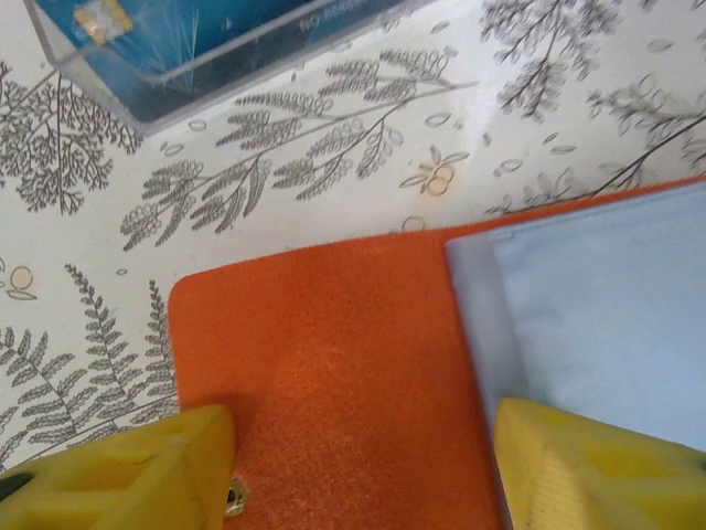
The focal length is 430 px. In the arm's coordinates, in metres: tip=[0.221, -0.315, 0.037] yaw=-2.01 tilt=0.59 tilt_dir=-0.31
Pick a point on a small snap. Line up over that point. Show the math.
Small snap: at (234, 499)
Where the gripper would land: (366, 418)
Error right in the picture ≈ -0.030 m
Error up in the picture ≈ -0.019 m
Picture right, in the arm's axes = (cos(yaw), sin(yaw)) = (cos(-2.01), sin(-2.01)) = (-0.425, -0.905)
Picture up, in the arm's axes = (-sin(yaw), cos(yaw)) = (0.905, -0.425)
Move = error right × picture right + error up × picture up = -0.030 × (-0.425, -0.905) + (-0.019) × (0.905, -0.425) = (-0.004, 0.035) m
New position = tip + move = (0.221, -0.315) + (-0.004, 0.035) = (0.217, -0.280) m
Distance to move = √((-0.004)² + 0.035²) = 0.035 m
Lined up before moving (within 0.02 m)? 0.035 ≥ 0.02, so no
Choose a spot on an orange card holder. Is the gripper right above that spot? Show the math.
Orange card holder: at (331, 374)
Where the gripper would land: (366, 418)
Error right in the picture ≈ -0.008 m
Error up in the picture ≈ 0.010 m
Picture right, in the arm's axes = (cos(yaw), sin(yaw)) = (cos(-2.01), sin(-2.01)) = (-0.425, -0.905)
Picture up, in the arm's axes = (-sin(yaw), cos(yaw)) = (0.905, -0.425)
Move = error right × picture right + error up × picture up = -0.008 × (-0.425, -0.905) + 0.010 × (0.905, -0.425) = (0.012, 0.003) m
New position = tip + move = (0.221, -0.315) + (0.012, 0.003) = (0.233, -0.312) m
Distance to move = √(0.012² + 0.003²) = 0.012 m
Lined up (within 0.02 m)? 0.012 < 0.02, so yes
